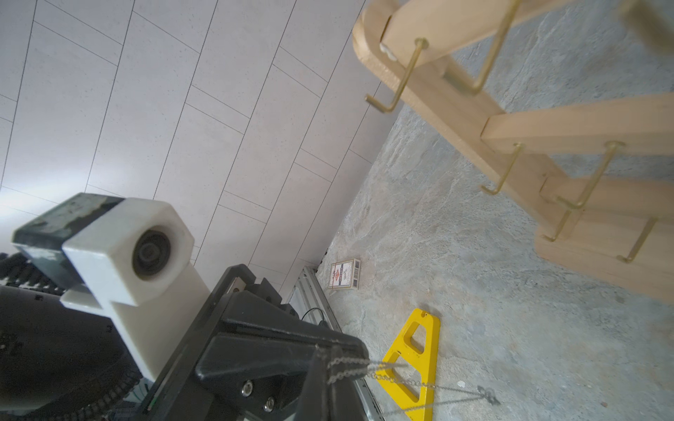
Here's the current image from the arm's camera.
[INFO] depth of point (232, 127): 569 mm
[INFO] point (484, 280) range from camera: 304 mm
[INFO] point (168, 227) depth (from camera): 123 mm
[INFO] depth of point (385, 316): 425 mm
